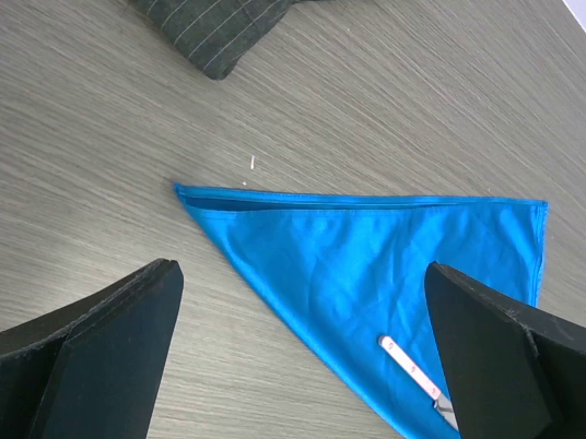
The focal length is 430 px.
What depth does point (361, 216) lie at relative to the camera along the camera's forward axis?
39.2 cm

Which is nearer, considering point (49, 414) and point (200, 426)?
point (49, 414)

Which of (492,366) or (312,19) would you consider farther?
(312,19)

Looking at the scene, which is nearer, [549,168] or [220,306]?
[220,306]

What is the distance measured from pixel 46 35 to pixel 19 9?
0.018 m

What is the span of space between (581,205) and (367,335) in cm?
39.6

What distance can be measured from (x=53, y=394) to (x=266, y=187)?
275 millimetres

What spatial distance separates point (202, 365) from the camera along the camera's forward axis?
1.095 ft

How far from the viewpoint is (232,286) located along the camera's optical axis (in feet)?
1.113

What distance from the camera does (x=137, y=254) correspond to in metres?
0.302

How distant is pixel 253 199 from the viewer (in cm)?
33.7

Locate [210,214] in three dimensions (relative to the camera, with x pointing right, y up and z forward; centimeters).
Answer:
(-6.0, 0.4, 31.6)

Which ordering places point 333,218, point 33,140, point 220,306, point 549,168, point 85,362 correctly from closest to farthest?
point 85,362 < point 33,140 < point 220,306 < point 333,218 < point 549,168

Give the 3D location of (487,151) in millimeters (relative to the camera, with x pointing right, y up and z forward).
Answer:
(218, 77, 472)

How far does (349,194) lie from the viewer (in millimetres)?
385

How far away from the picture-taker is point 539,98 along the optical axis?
0.509 m

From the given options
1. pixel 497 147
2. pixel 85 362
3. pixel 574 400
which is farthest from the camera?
pixel 497 147

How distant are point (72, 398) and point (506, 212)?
50.8cm

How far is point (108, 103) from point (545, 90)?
1.626ft

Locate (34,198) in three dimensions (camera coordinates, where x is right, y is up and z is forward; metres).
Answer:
(-0.159, 0.013, 0.269)

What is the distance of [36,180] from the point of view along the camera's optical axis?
0.882 feet

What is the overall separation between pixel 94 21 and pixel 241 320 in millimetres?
234

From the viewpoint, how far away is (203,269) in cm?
32.6
